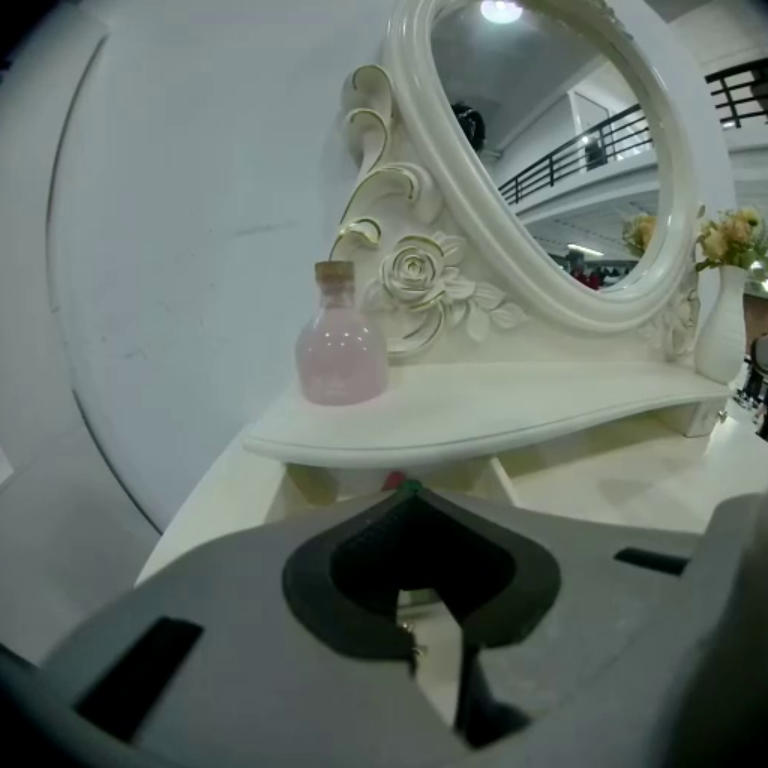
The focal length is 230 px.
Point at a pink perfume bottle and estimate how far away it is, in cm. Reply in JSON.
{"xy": [338, 359], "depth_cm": 15.8}
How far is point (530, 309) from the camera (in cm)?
23.2
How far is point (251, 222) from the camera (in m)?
0.200
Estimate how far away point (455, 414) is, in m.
0.154
